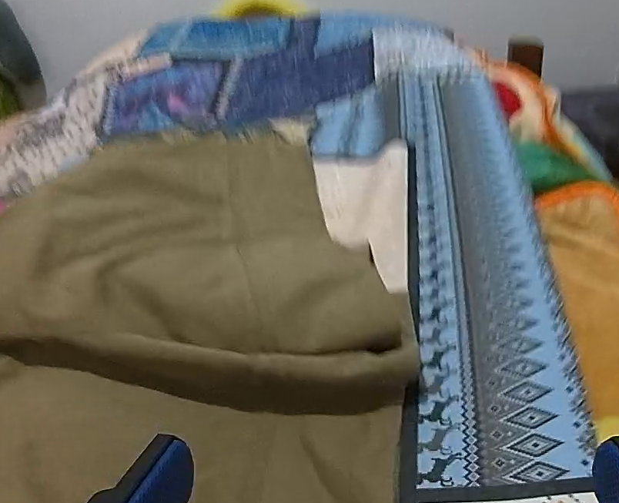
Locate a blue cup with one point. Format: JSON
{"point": null}
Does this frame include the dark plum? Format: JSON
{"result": false}
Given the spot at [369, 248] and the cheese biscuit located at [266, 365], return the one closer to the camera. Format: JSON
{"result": null}
